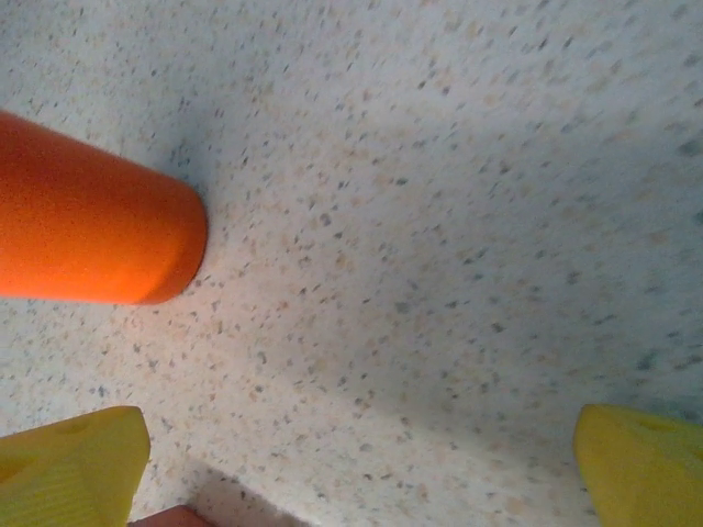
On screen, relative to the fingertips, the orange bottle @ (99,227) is higher.
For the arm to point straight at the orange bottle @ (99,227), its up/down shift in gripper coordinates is 2.7 centimetres up.
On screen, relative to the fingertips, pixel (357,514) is lower.
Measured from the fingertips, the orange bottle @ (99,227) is 9.6 centimetres away.
